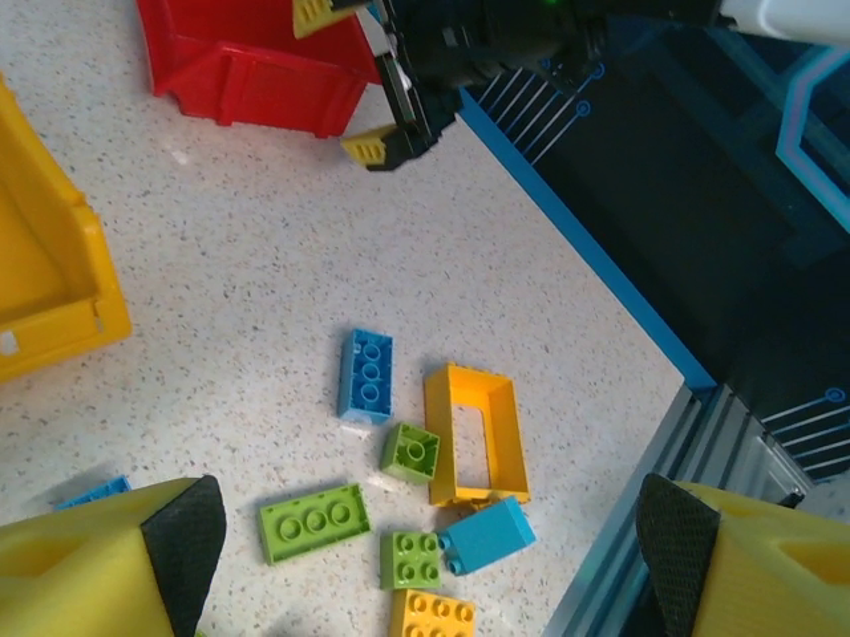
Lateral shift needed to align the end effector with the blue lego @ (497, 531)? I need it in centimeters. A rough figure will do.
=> right by 4 cm
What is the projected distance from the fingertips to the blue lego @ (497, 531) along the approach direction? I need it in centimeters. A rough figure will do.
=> about 17 cm
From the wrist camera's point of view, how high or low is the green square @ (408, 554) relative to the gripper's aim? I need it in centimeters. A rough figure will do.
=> down by 20 cm
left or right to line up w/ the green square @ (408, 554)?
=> left
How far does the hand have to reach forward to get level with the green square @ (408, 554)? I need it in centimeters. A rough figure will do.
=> about 15 cm
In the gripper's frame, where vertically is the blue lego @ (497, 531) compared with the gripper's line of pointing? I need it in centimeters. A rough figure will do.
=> down by 20 cm
